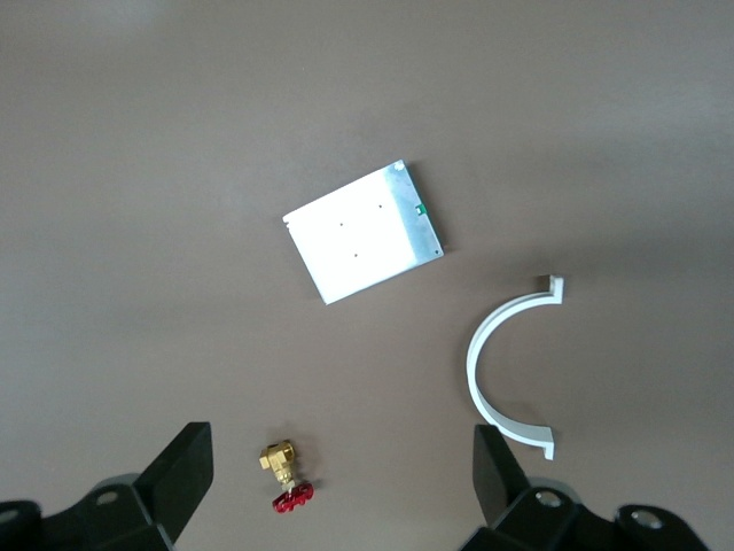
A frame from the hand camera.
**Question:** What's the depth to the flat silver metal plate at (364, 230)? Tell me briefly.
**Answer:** Somewhere near 428 millimetres.

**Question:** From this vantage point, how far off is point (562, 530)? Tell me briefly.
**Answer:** Somewhere near 94 millimetres.

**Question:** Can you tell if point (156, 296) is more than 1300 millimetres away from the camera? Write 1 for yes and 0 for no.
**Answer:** 0

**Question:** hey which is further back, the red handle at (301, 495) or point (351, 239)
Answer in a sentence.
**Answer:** I'd go with the red handle at (301, 495).

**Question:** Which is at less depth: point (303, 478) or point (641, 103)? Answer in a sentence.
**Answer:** I'd say point (641, 103).

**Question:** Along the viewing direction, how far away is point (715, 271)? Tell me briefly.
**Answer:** Close to 426 millimetres.

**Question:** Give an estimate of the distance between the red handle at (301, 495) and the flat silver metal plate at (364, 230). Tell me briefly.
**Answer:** Looks like 330 millimetres.

